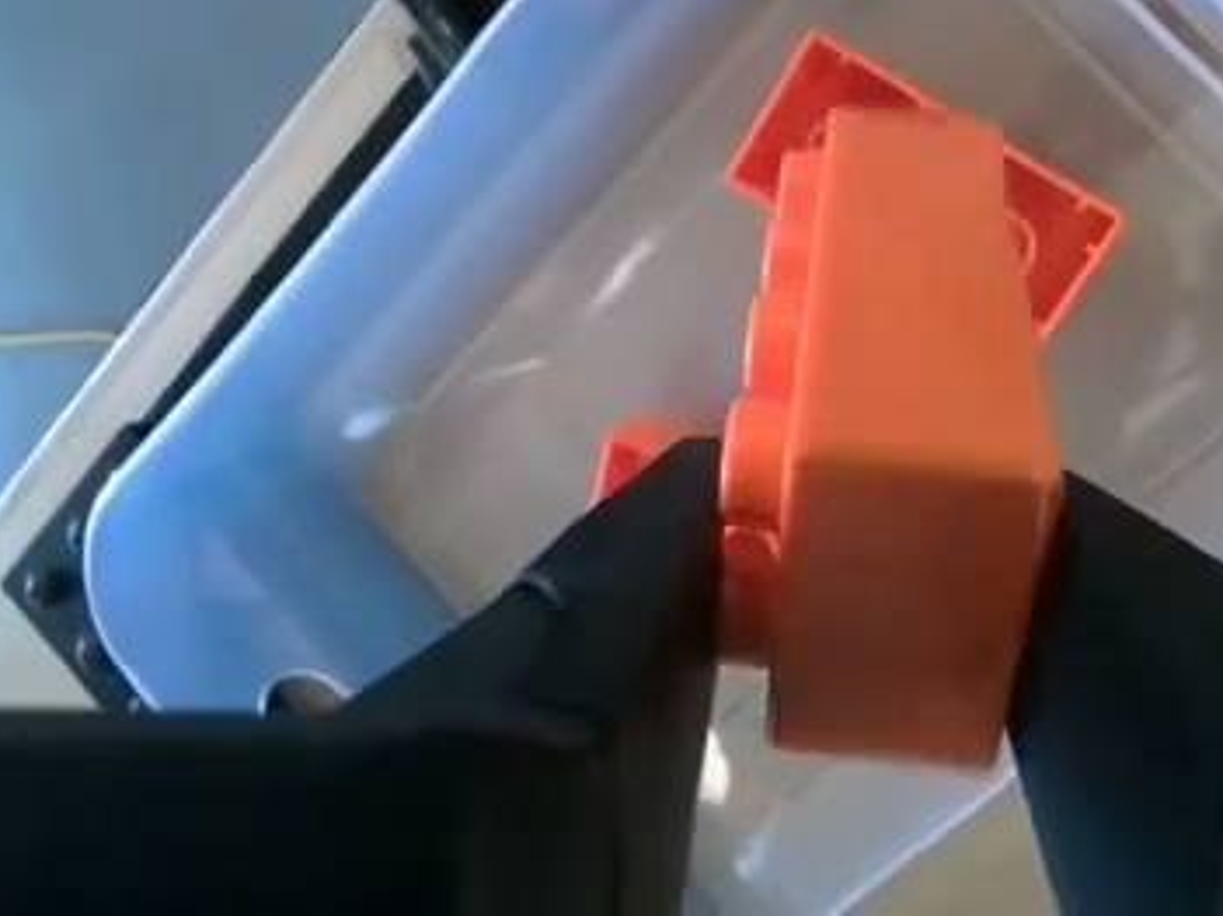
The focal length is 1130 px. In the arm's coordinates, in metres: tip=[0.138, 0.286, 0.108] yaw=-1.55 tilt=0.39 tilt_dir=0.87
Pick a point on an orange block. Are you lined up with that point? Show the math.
Orange block: pixel (886, 447)
Going straight down, the gripper lands at: (865, 496)
Error right in the picture ≈ 0.007 m
Error up in the picture ≈ 0.011 m
Picture right, in the arm's axes = (cos(yaw), sin(yaw)) = (cos(-1.55), sin(-1.55)) = (0.021, -1.000)
Picture up, in the arm's axes = (-sin(yaw), cos(yaw)) = (1.000, 0.021)
Move = error right · picture right + error up · picture up = 0.007 · (0.021, -1.000) + 0.011 · (1.000, 0.021) = (0.011, -0.007) m
New position = tip + move = (0.138, 0.286) + (0.011, -0.007) = (0.149, 0.279) m
Distance to move = √(0.011² + (-0.007)²) = 0.013 m
Lined up (within 0.02 m)? 0.013 < 0.02, so yes
